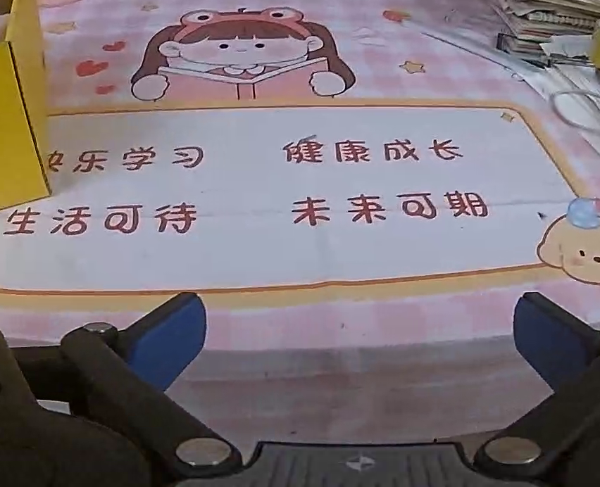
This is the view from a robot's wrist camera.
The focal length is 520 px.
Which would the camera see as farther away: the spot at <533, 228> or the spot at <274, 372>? the spot at <533, 228>
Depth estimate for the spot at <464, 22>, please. 0.59 m
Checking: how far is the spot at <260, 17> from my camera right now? 0.56 m
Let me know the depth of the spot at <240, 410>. 0.29 m
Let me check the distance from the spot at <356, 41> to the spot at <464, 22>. 0.17 m
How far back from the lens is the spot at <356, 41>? 0.53 m
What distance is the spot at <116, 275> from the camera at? 0.30 m
